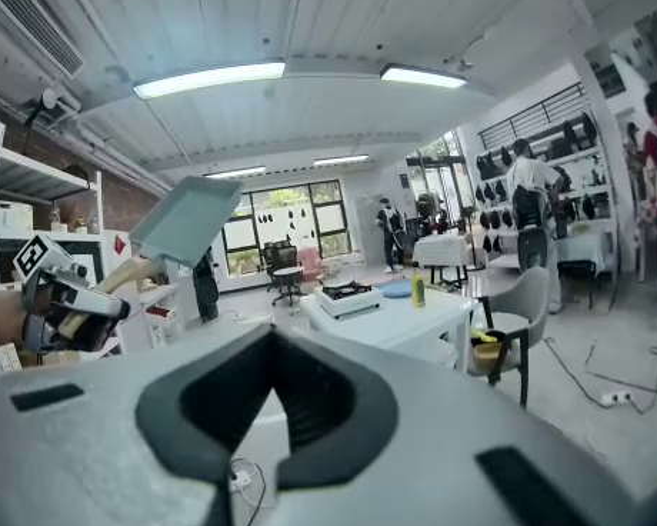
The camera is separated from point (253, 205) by 184.2 inches.
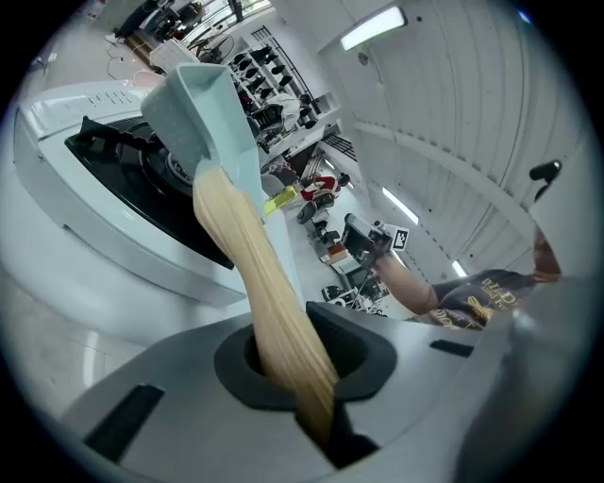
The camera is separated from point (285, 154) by 186.2 inches.
